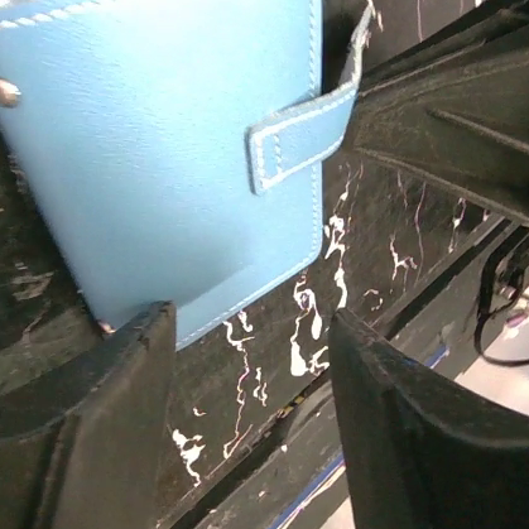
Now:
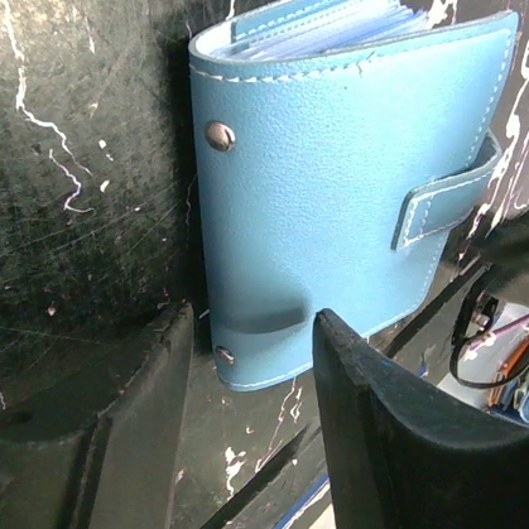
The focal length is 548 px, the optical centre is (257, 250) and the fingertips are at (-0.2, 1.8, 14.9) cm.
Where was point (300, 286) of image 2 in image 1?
[158, 243]
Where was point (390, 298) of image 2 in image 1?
[277, 248]
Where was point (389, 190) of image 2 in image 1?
[221, 128]
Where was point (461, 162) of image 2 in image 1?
[301, 90]
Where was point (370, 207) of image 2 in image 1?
[206, 149]
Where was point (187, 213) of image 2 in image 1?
[18, 182]
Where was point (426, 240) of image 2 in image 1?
[292, 180]
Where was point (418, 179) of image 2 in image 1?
[253, 113]
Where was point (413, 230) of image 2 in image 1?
[269, 169]
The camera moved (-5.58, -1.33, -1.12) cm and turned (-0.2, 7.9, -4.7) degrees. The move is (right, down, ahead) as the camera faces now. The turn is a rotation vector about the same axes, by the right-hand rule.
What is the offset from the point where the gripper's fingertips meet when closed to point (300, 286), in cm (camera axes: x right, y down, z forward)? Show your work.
Same point in image 1: (158, 243)
Lens distortion: small
Corrected for the turn = (158, 243) rotated by (0.2, -7.9, 4.7) degrees = (79, 229)
Parallax in x = 79 - 300 = -221 px
Pixels from centre = 79 - 257 = -178 px
Depth = (focal length * move right - pixels from centre * move ahead) / parallax = (548 * (-5.58) - (-178) * (-1.12)) / (-221) = (-3057.84 - 199.36) / (-221) = -3257.2 / (-221) = 14.7 cm
Right of the camera = (x - centre x) * depth / focal length = (300 - 257) * 14.7 / 548 = 1.2 cm
Down from the camera = (y - centre y) * depth / focal length = (286 - 250) * 14.7 / 548 = 1.0 cm
From the fingertips = (right, down, depth) - fingertips = (1.2, 1.0, 14.7) - (-0.2, 1.8, 14.9) = (1.4, -0.8, -0.2) cm
Between the fingers? maybe
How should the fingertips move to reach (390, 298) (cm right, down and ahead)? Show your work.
Same point in image 1: (277, 248)
Lens distortion: small
Corrected for the turn = (277, 248) rotated by (0.2, -7.9, 4.7) degrees = (202, 245)
Parallax in x = 202 - 390 = -188 px
Pixels from centre = 202 - 257 = -55 px
Depth = (focal length * move right - pixels from centre * move ahead) / parallax = (548 * (-5.58) - (-55) * (-1.12)) / (-188) = (-3057.84 - 61.6) / (-188) = -3119.44 / (-188) = 16.6 cm
Right of the camera = (x - centre x) * depth / focal length = (390 - 257) * 16.6 / 548 = 4.0 cm
Down from the camera = (y - centre y) * depth / focal length = (298 - 250) * 16.6 / 548 = 1.5 cm
From the fingertips = (right, down, depth) - fingertips = (4.0, 1.5, 16.6) - (-0.2, 1.8, 14.9) = (4.2, -0.3, 1.7) cm
Between the fingers? maybe
